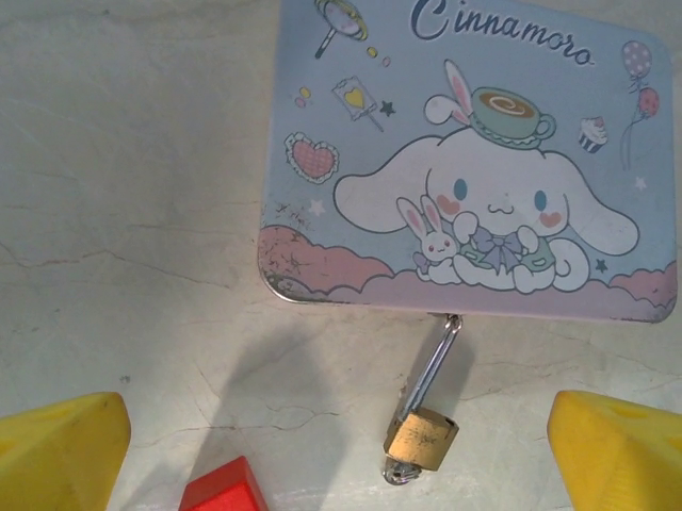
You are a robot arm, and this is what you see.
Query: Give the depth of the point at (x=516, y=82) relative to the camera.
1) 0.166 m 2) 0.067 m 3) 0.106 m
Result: 1)
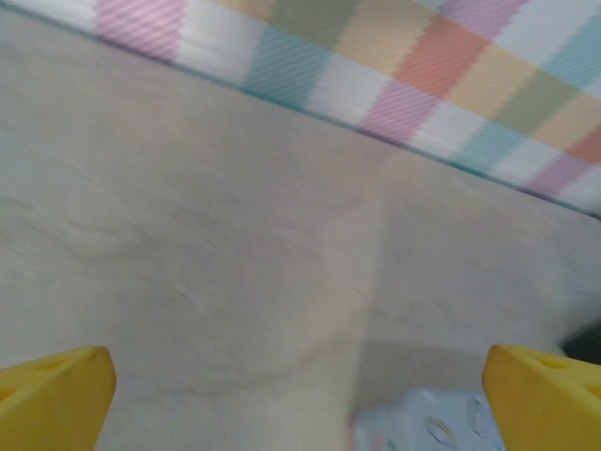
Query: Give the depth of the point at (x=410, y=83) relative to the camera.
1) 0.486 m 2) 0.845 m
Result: 1)
